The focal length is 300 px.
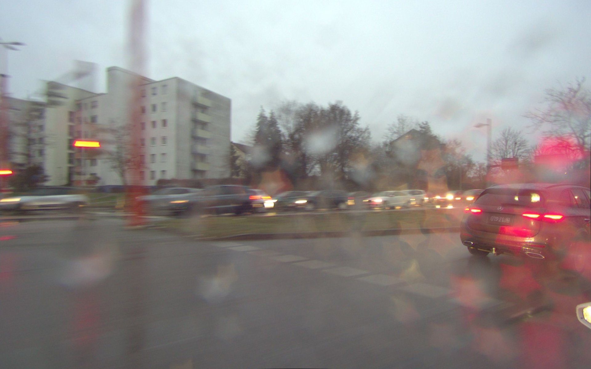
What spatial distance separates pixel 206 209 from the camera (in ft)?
31.6

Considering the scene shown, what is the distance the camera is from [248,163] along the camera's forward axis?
40.2 m

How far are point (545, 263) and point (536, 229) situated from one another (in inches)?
21.4

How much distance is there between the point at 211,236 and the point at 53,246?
140 inches

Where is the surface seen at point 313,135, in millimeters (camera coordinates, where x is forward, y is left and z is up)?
(43742, -2288, 7080)

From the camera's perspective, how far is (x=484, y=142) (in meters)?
5.39

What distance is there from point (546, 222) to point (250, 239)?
6.36m

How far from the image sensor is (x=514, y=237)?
4.92 metres

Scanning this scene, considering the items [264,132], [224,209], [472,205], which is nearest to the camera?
[472,205]

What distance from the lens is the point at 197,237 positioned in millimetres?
9473

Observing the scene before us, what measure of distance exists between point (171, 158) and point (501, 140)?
51.0 metres

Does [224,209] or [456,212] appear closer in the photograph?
[456,212]

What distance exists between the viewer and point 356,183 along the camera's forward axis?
149 ft

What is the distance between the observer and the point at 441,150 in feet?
188

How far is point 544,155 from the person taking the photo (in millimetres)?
49964

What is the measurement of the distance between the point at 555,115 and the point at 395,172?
27857 mm

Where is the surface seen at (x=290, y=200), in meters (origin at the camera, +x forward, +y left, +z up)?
(20.62, 0.49, -0.88)

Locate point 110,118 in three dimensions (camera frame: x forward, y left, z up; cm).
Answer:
(5048, 3111, 1091)

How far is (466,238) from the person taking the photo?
545 centimetres

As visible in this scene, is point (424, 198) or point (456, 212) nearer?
point (456, 212)

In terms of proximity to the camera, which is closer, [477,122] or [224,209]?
[224,209]

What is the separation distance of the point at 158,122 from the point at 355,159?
3327cm

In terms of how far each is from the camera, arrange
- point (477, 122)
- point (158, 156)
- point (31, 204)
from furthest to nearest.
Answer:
point (158, 156) > point (477, 122) > point (31, 204)
